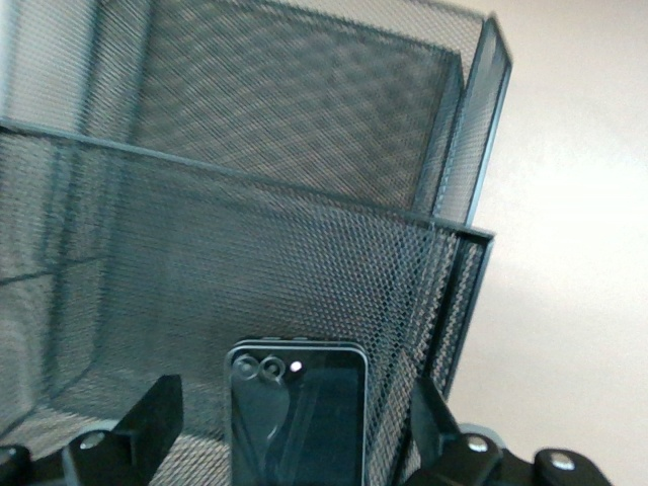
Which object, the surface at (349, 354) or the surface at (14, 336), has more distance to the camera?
surface at (14, 336)

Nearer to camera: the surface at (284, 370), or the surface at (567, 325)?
surface at (284, 370)

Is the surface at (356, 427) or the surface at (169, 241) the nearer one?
surface at (356, 427)

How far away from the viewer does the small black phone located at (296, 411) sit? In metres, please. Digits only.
0.199

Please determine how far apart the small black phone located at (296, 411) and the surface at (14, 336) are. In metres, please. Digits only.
0.178

